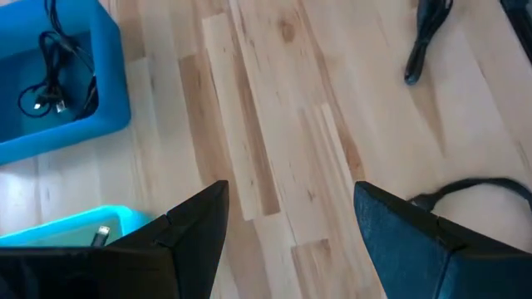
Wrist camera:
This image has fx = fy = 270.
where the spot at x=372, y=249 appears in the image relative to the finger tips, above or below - Below.
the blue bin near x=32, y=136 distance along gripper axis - 18.9cm.
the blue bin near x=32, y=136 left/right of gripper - Left.
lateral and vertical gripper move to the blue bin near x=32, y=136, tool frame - Left by 27.6cm; down by 3.0cm.
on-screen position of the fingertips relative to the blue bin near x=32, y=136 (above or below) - Below.
